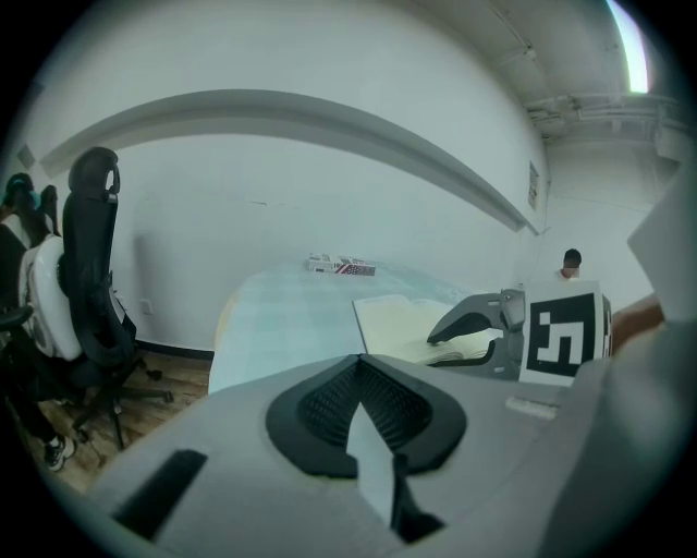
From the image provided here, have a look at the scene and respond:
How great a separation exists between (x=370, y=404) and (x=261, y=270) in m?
0.861

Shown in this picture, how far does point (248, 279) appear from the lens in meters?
0.412

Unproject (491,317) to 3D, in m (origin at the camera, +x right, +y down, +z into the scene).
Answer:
(0.159, 0.046, 0.150)

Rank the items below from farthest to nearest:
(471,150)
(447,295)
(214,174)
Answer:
(471,150), (214,174), (447,295)

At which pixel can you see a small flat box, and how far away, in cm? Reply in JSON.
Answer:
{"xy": [341, 264], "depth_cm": 60.2}

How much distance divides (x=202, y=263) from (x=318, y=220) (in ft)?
2.167

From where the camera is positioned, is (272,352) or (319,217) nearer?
(272,352)

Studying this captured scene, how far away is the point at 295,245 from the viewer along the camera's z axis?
2.683 feet

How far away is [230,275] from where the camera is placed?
0.749m

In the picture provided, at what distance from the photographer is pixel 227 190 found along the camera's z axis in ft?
2.080

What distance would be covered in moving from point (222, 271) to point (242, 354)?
30.49 inches

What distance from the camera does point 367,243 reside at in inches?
36.94

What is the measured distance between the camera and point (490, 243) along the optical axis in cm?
134.1

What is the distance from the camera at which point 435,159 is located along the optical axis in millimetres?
889

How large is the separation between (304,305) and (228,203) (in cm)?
73.0

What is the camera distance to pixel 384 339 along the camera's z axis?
0.254m

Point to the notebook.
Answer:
[399, 322]

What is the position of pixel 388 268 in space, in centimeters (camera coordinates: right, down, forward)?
(18.9, -4.2, 82.6)

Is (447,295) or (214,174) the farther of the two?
(214,174)
